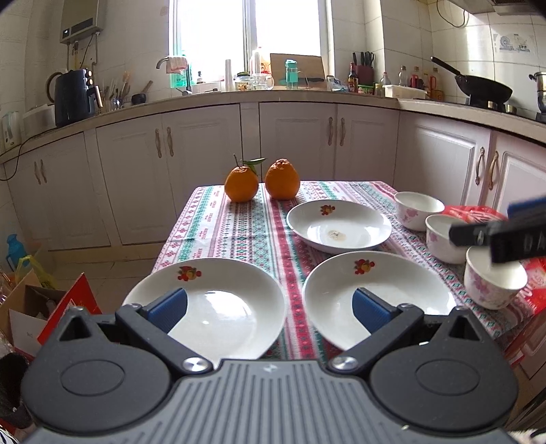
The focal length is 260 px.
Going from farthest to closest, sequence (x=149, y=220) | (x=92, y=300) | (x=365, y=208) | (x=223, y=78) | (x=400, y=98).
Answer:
1. (x=223, y=78)
2. (x=149, y=220)
3. (x=400, y=98)
4. (x=92, y=300)
5. (x=365, y=208)

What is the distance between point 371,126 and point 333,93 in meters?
0.278

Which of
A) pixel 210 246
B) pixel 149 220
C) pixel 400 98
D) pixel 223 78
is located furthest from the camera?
pixel 223 78

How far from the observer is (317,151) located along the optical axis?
1204mm

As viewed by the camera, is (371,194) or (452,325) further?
(371,194)

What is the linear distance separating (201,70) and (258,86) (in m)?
0.585

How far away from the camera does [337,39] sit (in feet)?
4.379

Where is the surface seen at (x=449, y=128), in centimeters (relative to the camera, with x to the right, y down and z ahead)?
(73.9, -41.6, 79.6)

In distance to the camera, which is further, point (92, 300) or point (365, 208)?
point (92, 300)

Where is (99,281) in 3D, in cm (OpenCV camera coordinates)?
(-95.4, 28.5, 116.6)

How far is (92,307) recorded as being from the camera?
684 mm

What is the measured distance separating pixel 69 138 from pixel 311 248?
134.1 centimetres

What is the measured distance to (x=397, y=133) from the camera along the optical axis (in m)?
1.189

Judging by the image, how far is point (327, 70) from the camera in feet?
4.837

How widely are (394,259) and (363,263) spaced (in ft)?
0.146

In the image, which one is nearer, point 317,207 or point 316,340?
point 316,340

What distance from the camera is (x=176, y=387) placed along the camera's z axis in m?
0.049

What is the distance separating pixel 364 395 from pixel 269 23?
1.925 metres

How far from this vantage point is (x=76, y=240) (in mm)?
1232

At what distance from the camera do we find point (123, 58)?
1175mm

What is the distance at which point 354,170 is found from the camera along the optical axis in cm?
127.2

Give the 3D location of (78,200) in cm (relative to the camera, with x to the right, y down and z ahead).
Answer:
(-107.5, -16.6, 112.2)

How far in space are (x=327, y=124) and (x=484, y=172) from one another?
2.490 ft
